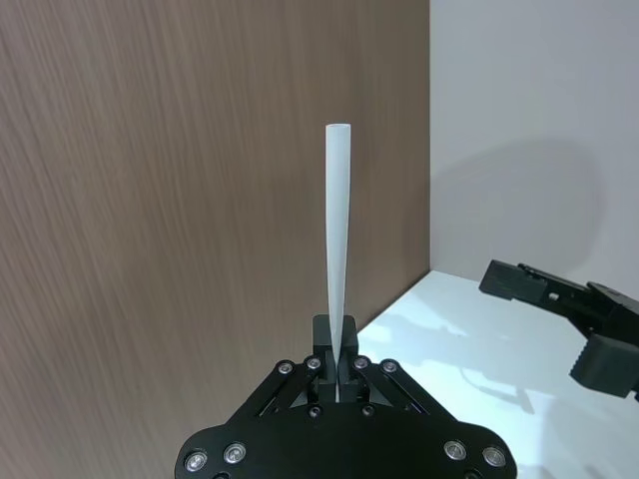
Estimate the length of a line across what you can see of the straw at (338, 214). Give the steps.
Physical size ≈ 8.8 cm
Edges: (338, 124), (338, 363)
Size in pixels = 363 − 124 = 239 px
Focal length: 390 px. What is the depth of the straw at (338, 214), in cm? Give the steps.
Depth = focal length × physical size ÷ size in pixels = 390 × 8.8 ÷ 239 = 14.4 cm
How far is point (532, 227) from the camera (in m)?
0.63
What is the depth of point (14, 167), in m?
0.26
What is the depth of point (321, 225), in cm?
51.4
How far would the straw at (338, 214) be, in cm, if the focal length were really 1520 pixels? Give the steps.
Depth = focal length × physical size ÷ size in pixels = 1520 × 8.8 ÷ 239 = 56.0 cm
